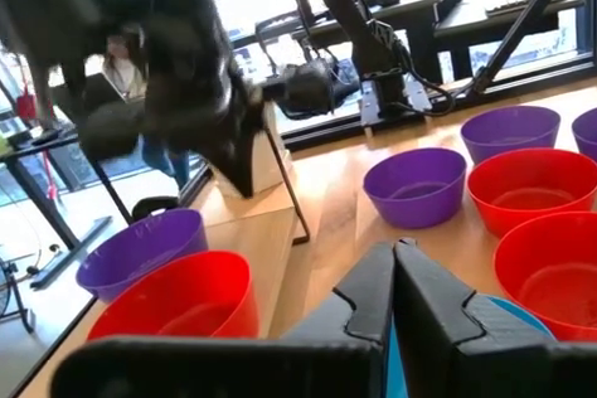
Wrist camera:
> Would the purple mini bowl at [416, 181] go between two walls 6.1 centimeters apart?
no
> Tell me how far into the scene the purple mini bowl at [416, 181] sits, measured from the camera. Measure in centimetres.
around 51.8 centimeters
